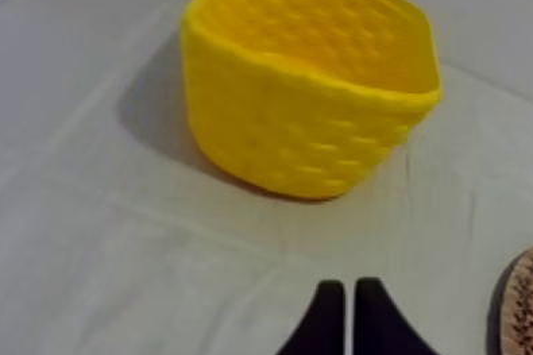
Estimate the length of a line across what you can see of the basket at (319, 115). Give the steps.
Physical size ≈ 17.7 cm
Opposite edges: (181, 23), (410, 128)
Apparent size = sqrt((410 - 181)^2 + (128 - 23)^2) = 252 px
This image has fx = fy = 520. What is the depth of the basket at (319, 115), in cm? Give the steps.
Depth = focal length * physical size / apparent size = 520 * 17.7 / 252 = 36.5 cm
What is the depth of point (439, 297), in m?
0.392
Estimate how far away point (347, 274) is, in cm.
38.0
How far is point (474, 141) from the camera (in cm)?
57.6
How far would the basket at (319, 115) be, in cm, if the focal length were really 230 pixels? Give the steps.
Depth = focal length * physical size / apparent size = 230 * 17.7 / 252 = 16.2 cm
